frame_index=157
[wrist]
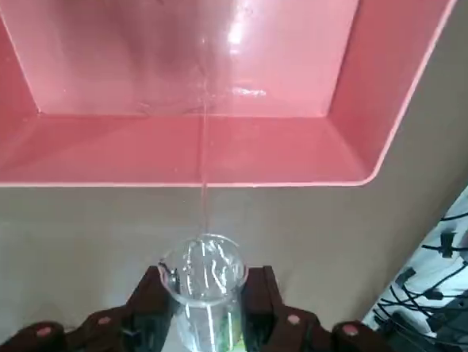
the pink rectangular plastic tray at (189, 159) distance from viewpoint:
27.1 cm
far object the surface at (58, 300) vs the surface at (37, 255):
the surface at (58, 300)
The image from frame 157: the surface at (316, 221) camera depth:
44.8 cm
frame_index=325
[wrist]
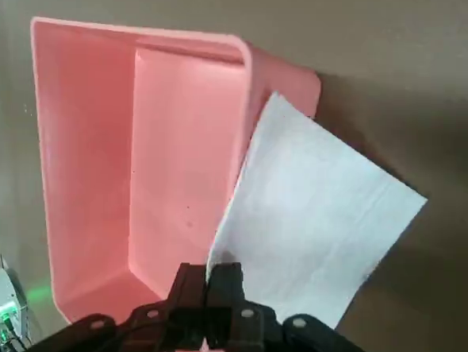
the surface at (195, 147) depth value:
30.2 cm
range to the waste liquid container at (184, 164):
31.7 cm
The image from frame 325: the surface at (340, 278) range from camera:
22.1 cm
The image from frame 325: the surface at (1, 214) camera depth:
82.5 cm
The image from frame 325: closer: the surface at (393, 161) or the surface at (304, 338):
the surface at (304, 338)
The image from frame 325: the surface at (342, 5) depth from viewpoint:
19.9 cm
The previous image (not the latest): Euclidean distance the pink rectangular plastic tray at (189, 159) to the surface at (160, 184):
3.8 cm
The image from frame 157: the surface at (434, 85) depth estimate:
32.3 cm
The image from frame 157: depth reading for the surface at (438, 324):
65.5 cm
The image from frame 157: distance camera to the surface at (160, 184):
24.7 cm
